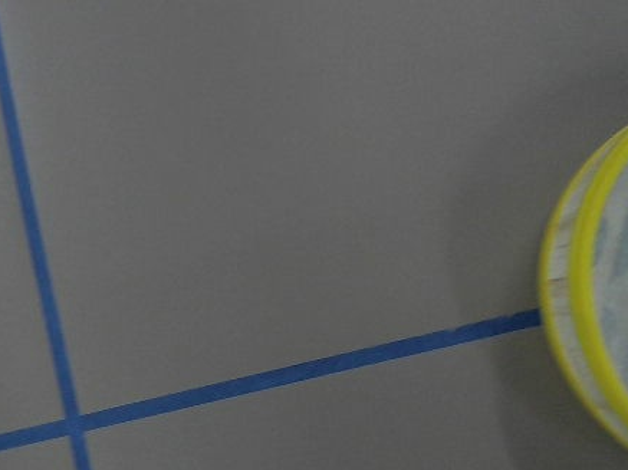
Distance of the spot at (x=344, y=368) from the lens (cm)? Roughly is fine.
approximately 39 cm
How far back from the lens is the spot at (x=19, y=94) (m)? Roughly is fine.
approximately 0.42 m
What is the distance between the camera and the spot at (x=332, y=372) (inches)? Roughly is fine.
approximately 16 in
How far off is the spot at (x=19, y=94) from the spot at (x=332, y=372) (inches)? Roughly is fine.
approximately 11 in
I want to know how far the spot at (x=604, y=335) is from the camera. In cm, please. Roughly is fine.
approximately 36 cm
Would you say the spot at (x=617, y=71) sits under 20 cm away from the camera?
nope
